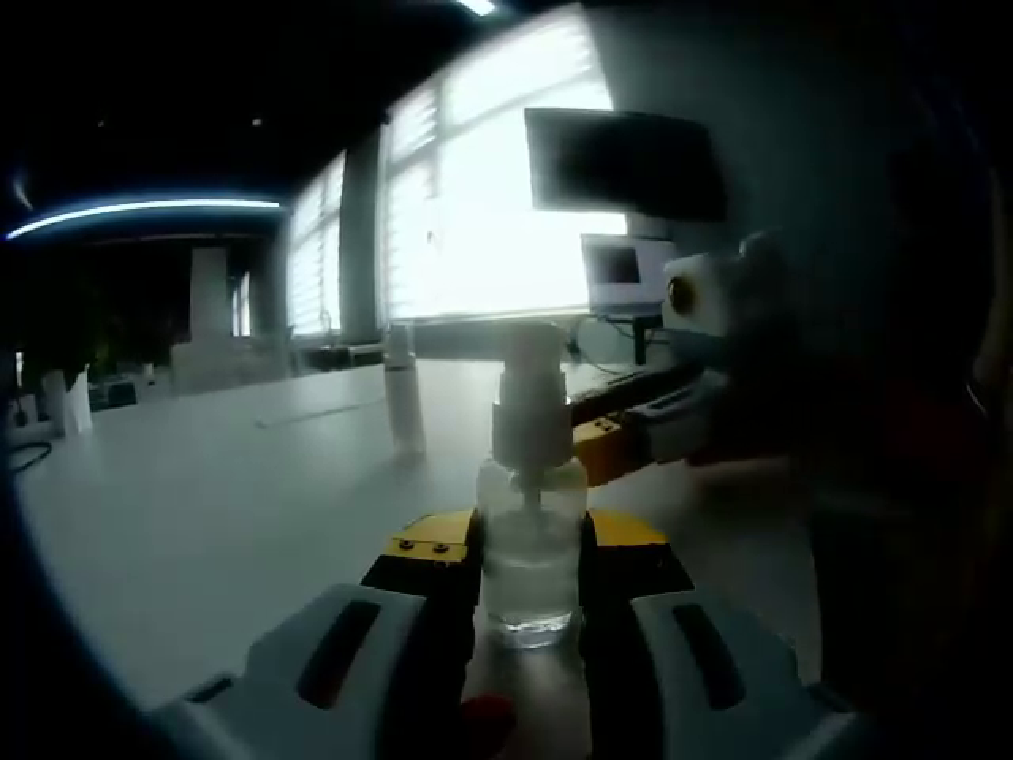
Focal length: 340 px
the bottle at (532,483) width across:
3.2 cm
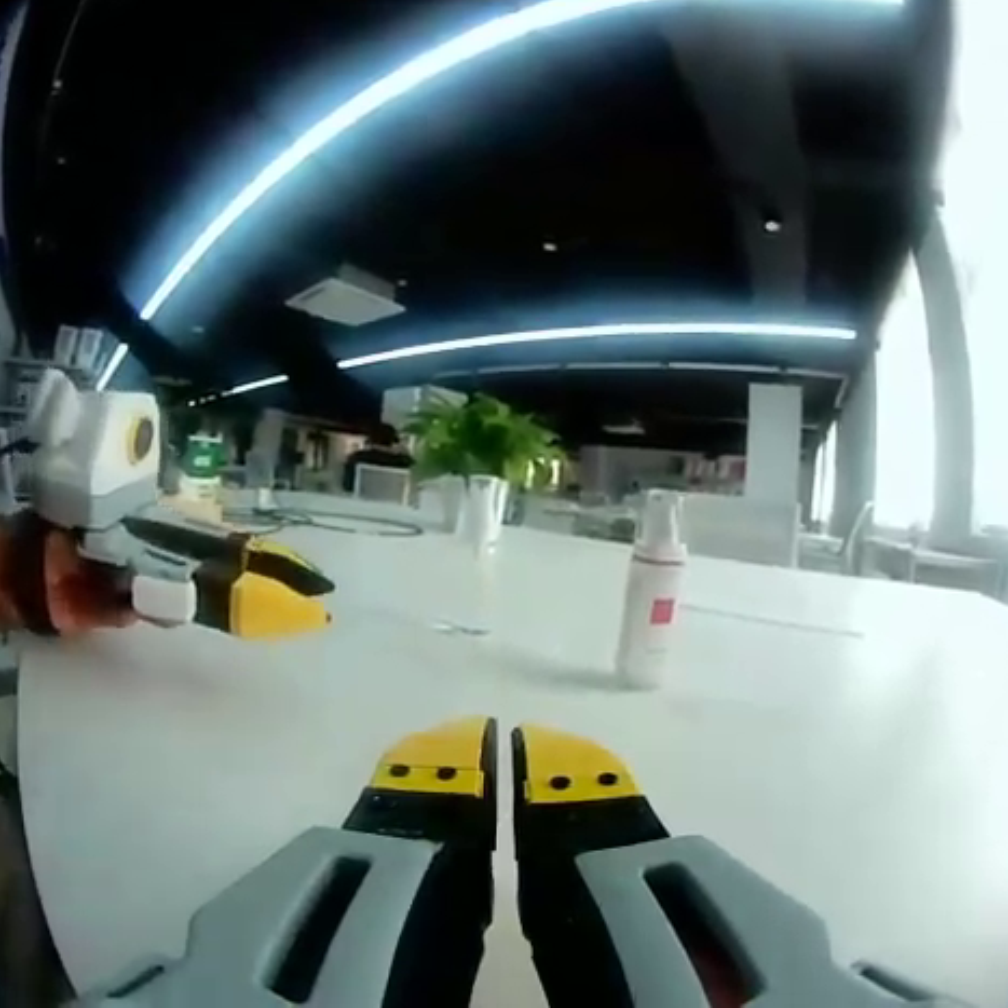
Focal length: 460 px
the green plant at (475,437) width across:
16.5 cm
